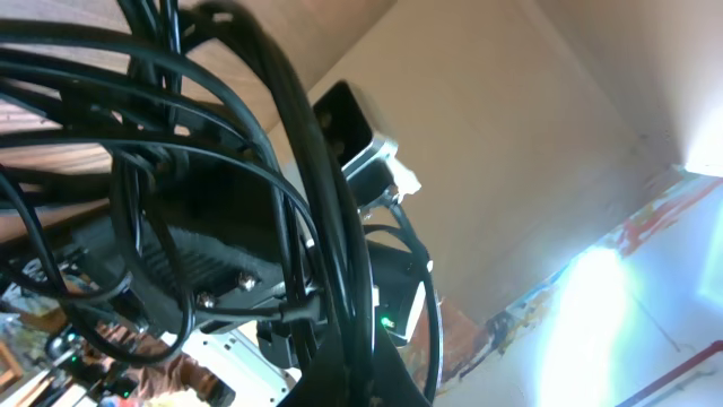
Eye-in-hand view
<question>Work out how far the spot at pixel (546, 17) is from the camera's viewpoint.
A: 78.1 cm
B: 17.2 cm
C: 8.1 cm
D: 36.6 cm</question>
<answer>A</answer>
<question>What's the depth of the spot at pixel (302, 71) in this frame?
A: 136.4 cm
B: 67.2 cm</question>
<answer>B</answer>
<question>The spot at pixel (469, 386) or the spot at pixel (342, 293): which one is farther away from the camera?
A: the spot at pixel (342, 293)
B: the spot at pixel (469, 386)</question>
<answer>B</answer>
